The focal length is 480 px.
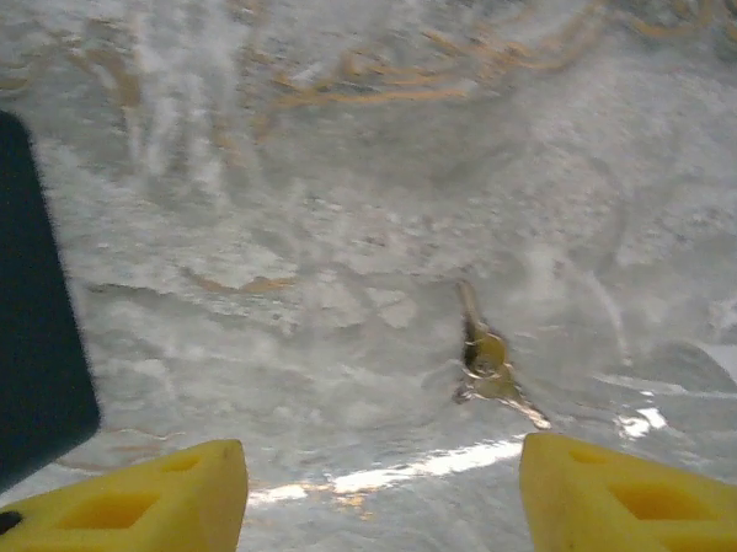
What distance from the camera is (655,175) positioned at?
0.427ft

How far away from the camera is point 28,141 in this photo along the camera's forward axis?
0.557 feet

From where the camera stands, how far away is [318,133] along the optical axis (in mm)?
148

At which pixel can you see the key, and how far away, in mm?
(486, 358), 148 mm

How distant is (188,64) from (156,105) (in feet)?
0.057

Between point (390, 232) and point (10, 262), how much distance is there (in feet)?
0.403

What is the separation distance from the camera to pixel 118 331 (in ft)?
0.574

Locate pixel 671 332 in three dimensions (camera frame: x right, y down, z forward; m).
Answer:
(0.087, 0.016, 0.136)

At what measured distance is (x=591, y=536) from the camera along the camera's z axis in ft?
0.213

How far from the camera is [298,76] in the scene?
5.77 inches

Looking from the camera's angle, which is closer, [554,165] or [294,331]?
[554,165]

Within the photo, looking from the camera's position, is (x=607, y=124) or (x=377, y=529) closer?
(x=607, y=124)

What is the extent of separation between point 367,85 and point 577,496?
120mm

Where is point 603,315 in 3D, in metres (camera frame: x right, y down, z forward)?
(0.069, 0.012, 0.139)

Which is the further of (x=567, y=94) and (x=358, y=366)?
(x=358, y=366)

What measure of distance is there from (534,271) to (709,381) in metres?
0.059

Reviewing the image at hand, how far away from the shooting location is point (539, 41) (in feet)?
0.430

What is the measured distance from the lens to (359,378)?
6.22 inches
